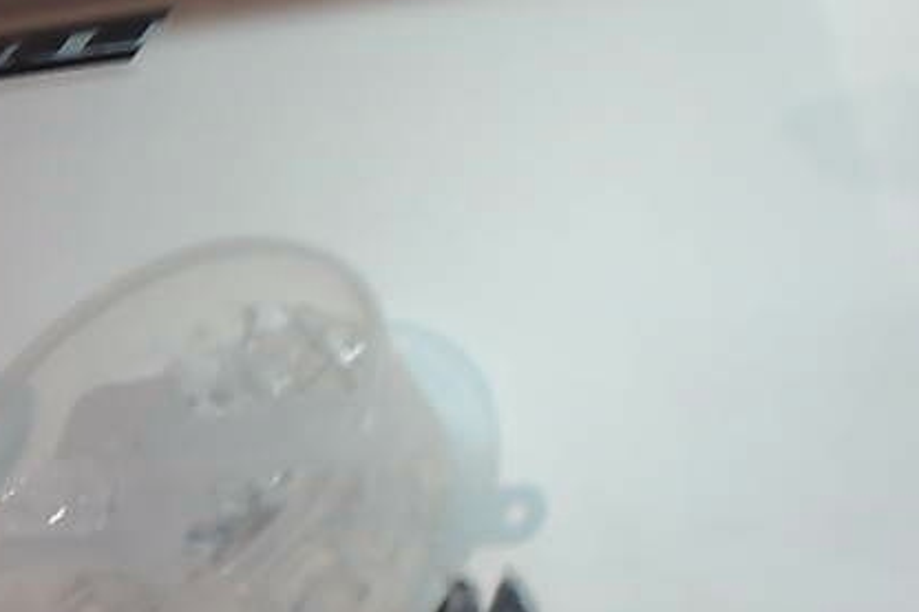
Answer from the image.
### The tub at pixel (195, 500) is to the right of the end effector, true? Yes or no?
No

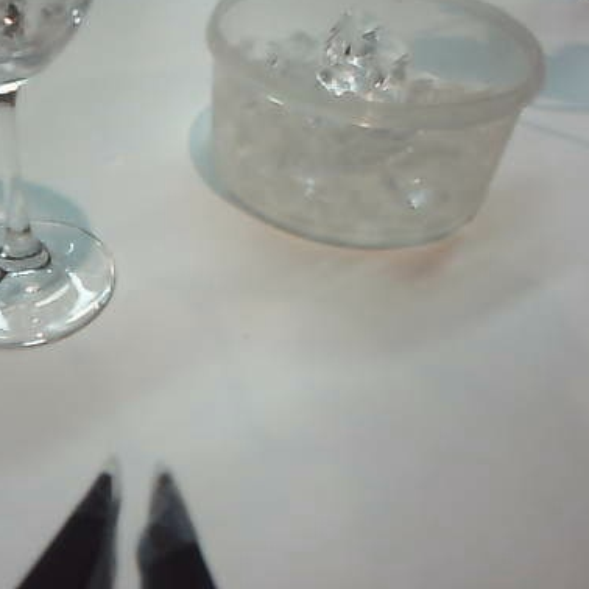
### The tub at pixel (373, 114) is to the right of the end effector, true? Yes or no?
Yes

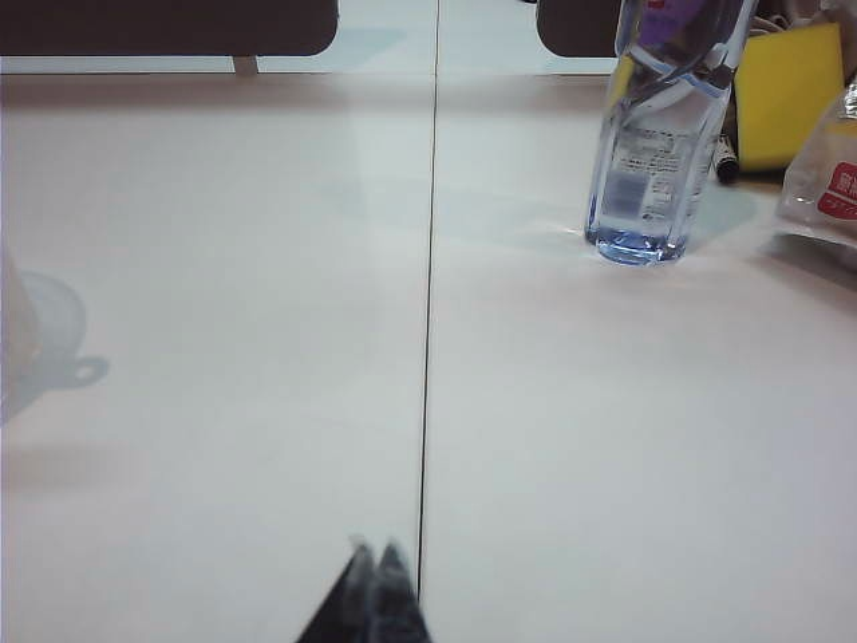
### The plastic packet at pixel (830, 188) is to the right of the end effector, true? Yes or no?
Yes

